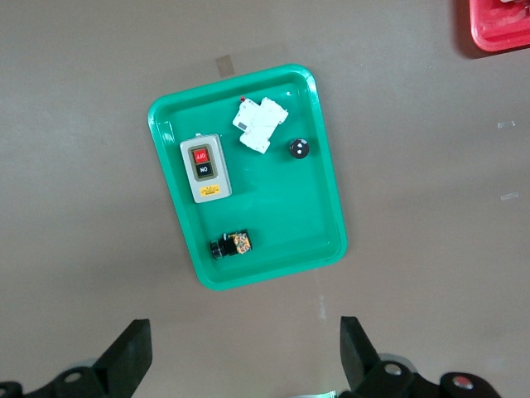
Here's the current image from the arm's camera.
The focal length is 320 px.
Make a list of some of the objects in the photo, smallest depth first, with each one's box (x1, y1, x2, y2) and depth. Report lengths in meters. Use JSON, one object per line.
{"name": "black cylindrical component", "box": [289, 138, 310, 159], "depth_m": 0.484}
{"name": "white circuit breaker", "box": [233, 97, 288, 153], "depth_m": 0.490}
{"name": "red plastic tray", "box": [470, 0, 530, 51], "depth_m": 0.494}
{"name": "green plastic tray", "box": [148, 65, 347, 289], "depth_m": 0.552}

